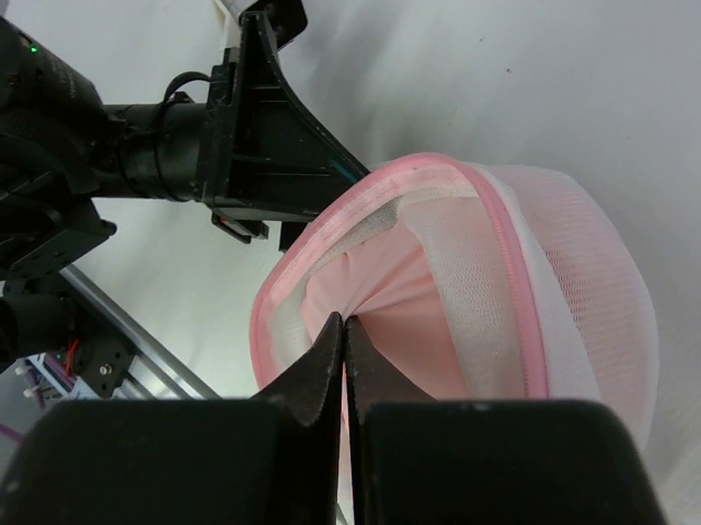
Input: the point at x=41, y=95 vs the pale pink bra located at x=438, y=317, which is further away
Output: The point at x=41, y=95 is the more distant one.
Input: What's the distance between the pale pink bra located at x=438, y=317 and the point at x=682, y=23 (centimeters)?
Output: Straight line: 24.6 cm.
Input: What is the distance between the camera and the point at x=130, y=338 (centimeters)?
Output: The camera is 42.5 cm from the point at x=130, y=338.
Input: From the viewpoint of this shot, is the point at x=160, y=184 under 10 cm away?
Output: no
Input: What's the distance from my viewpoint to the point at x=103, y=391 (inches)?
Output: That's 17.0 in.
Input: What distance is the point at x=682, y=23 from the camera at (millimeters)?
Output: That's 246 mm.
